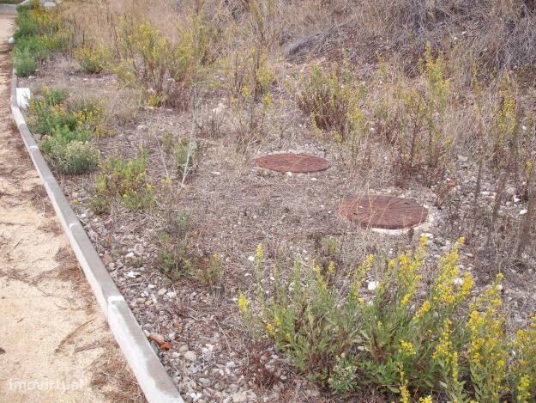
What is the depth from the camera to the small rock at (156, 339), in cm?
318.4
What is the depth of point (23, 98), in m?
7.715
